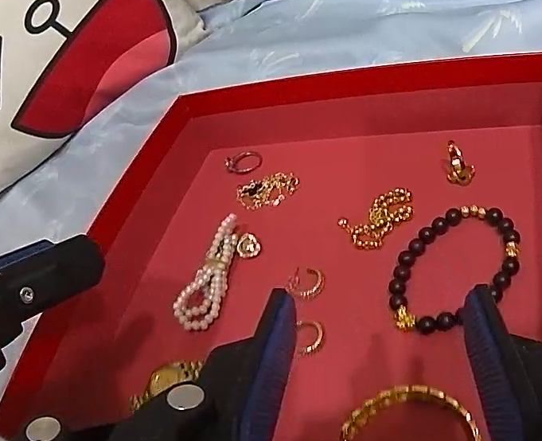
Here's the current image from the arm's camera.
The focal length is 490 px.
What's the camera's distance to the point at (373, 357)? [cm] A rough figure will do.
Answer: The camera is 20cm from the point at (373, 357).
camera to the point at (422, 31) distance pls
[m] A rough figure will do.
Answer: I'd say 0.32m.
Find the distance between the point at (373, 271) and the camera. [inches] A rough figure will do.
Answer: Maybe 9in.
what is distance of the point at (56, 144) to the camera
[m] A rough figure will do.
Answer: The point at (56, 144) sits about 0.45m away.
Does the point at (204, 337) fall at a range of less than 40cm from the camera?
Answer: yes
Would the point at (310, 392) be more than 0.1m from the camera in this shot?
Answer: yes
